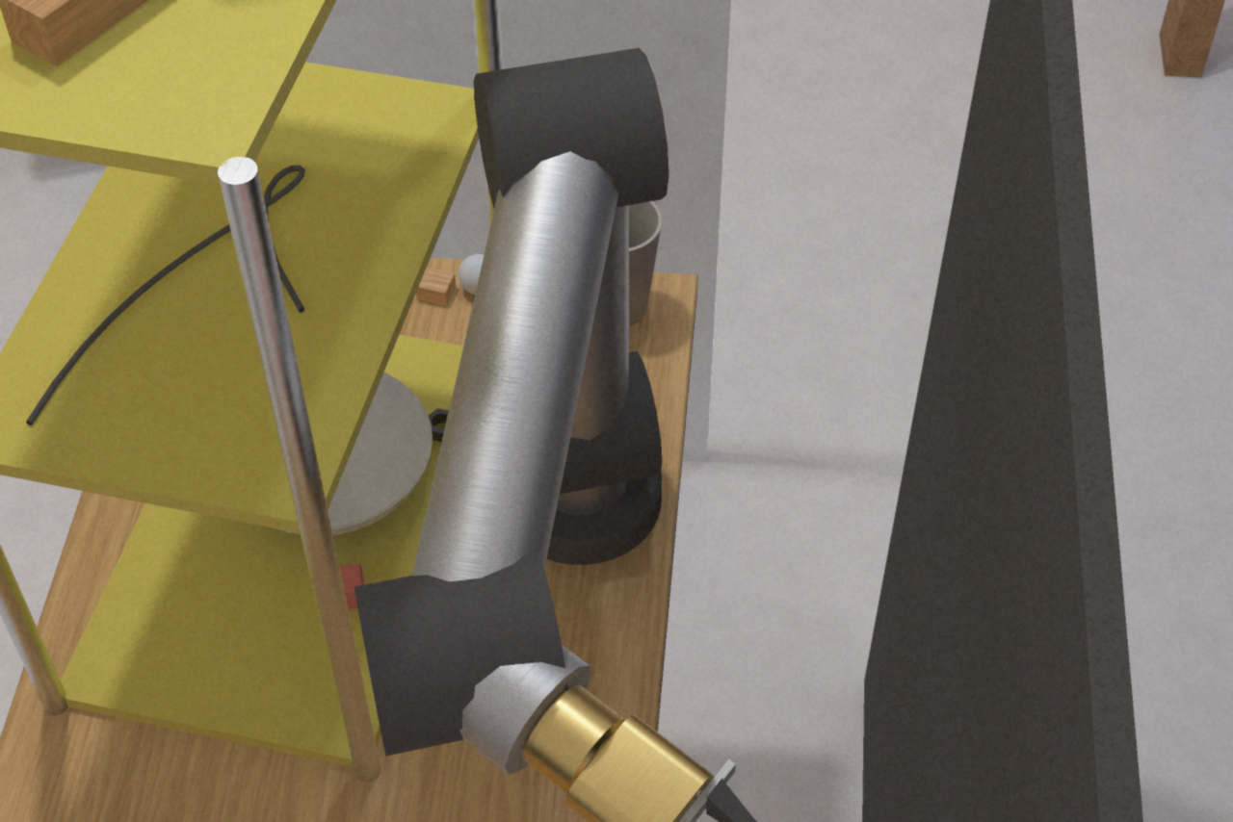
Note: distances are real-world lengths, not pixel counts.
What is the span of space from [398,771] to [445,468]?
380mm

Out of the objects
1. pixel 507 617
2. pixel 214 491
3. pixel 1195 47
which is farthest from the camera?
pixel 1195 47

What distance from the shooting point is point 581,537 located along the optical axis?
1.581 m

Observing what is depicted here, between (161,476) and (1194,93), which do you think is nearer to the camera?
(161,476)

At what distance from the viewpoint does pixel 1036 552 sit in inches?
44.30

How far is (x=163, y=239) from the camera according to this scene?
4.569 ft

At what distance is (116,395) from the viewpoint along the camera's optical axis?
1301 mm

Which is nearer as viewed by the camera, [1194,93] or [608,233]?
[608,233]

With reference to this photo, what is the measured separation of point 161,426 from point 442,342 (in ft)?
1.655

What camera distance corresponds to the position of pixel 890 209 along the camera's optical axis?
2.878 meters

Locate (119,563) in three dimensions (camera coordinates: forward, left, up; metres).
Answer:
(1.593, 0.411, -0.126)

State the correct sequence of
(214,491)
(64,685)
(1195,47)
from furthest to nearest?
(1195,47), (64,685), (214,491)

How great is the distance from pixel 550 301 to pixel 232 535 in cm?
50.2

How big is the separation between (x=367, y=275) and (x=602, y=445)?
0.256 metres

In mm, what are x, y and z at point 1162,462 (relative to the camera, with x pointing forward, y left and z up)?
(2577, -731, -69)

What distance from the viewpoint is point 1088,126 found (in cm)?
298.9

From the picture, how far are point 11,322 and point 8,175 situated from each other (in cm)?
30.6

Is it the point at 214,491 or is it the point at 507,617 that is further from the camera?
the point at 214,491

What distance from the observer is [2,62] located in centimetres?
104.2

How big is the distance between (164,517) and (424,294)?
32.7cm

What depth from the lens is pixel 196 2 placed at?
3.520 feet

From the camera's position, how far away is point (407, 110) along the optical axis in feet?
4.848

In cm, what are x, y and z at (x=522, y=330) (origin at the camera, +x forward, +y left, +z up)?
(122.1, 6.0, 5.1)
